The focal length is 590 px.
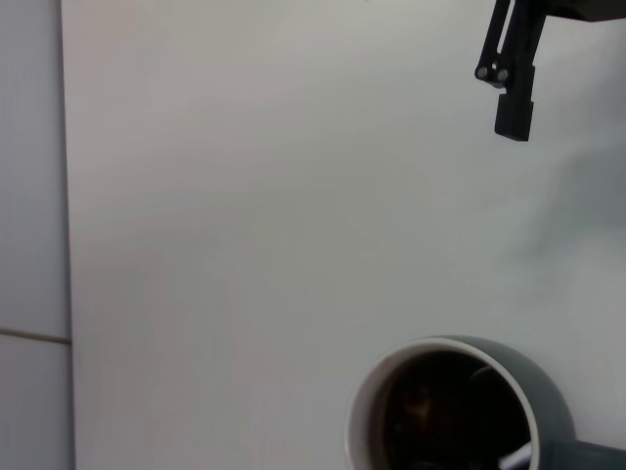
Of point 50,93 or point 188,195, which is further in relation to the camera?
point 50,93

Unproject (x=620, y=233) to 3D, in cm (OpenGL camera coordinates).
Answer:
(16.2, 0.2, -31.0)

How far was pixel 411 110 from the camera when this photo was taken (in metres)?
0.388

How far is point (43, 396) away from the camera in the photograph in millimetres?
455

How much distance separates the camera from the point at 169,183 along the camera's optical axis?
1.566 feet

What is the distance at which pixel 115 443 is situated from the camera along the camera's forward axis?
1.420ft

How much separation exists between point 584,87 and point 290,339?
229 millimetres

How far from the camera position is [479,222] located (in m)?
0.346

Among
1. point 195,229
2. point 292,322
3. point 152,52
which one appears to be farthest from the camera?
point 152,52

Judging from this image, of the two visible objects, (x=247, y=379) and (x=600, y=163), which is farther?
(x=247, y=379)

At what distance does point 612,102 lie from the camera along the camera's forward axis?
329 mm

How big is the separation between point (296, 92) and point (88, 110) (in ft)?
0.735

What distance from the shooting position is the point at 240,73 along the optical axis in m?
0.471

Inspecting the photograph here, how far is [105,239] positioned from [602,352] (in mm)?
374

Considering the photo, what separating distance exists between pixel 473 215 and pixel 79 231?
0.335 metres

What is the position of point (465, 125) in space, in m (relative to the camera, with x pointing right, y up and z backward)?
(0.097, 0.069, -0.367)

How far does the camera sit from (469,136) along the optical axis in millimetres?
363

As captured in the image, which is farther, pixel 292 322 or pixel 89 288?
pixel 89 288

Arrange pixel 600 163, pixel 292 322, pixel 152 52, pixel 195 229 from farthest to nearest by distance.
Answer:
pixel 152 52, pixel 195 229, pixel 292 322, pixel 600 163

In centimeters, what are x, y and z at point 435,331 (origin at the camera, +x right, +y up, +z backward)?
(7.4, -5.4, -34.2)

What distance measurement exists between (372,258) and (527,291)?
0.307 ft

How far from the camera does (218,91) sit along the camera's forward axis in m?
0.478

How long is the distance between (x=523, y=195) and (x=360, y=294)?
11.2 cm
